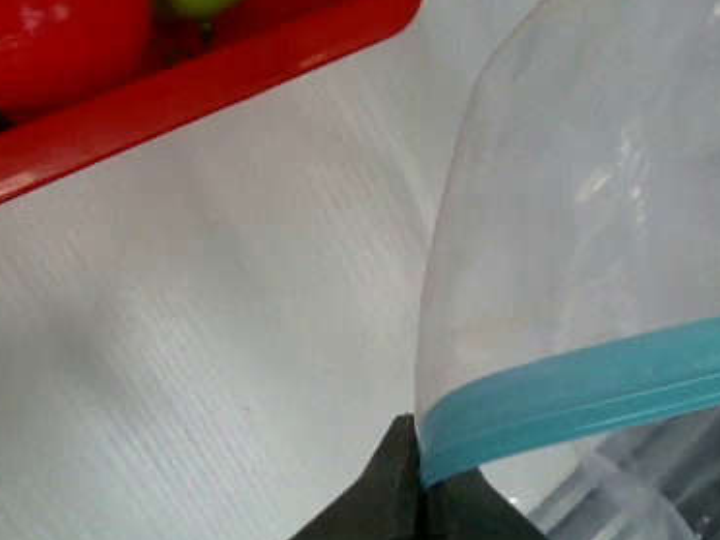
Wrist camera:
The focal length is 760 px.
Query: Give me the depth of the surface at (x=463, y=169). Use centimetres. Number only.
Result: 34.0
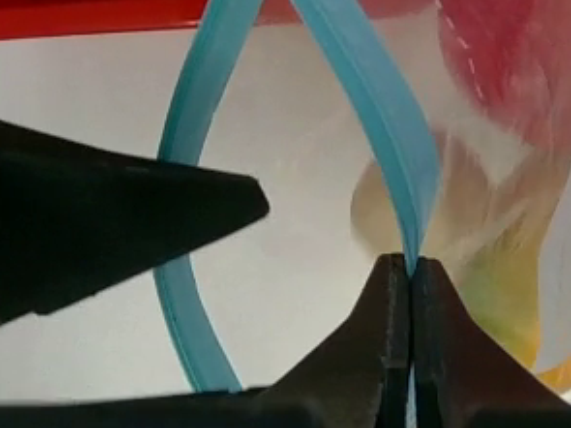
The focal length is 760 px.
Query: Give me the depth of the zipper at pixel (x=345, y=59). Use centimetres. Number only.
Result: 13.5
